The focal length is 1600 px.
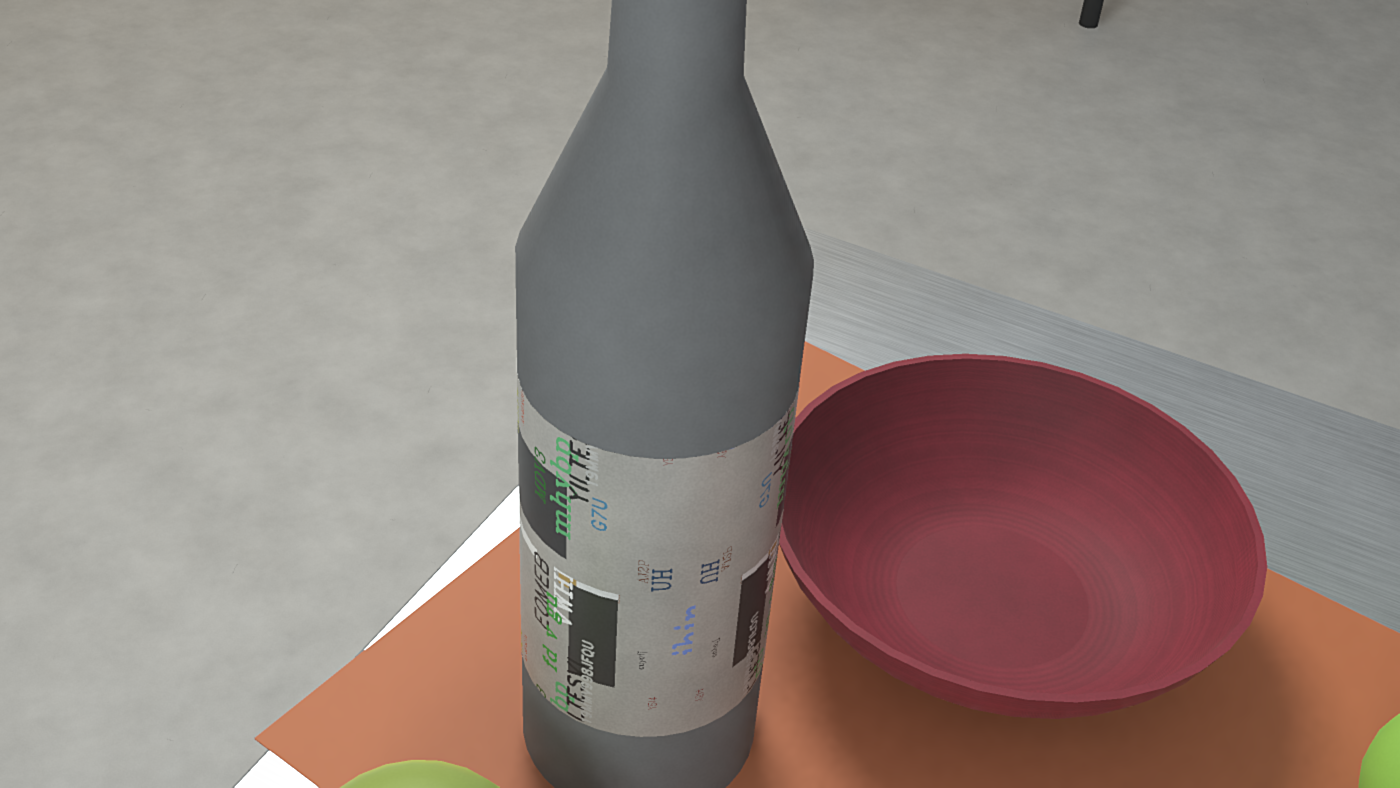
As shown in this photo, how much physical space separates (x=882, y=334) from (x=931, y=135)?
140.7 cm

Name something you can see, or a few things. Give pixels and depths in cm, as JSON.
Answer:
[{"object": "bowl", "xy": [1018, 535], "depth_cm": 59.7}]

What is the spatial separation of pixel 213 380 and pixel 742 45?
4.356ft

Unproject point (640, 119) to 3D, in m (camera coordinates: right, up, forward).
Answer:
(-0.014, 0.062, 0.364)

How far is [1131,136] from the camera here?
2.080m

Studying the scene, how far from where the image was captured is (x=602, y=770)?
48.3 cm

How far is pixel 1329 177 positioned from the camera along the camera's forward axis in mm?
2031

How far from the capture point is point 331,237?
1797 mm

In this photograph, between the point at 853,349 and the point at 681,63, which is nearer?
the point at 681,63

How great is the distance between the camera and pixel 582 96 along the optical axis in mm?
2074

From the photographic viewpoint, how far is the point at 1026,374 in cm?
60.9

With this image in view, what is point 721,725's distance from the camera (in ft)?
1.577

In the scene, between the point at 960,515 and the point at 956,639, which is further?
the point at 960,515

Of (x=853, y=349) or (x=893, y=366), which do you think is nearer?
(x=893, y=366)

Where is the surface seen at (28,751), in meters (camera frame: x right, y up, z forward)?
(-0.521, -0.277, 1.241)

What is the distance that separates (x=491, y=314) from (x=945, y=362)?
114.5 centimetres

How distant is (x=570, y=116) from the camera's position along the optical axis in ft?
6.671

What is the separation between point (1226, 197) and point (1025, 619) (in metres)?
1.546
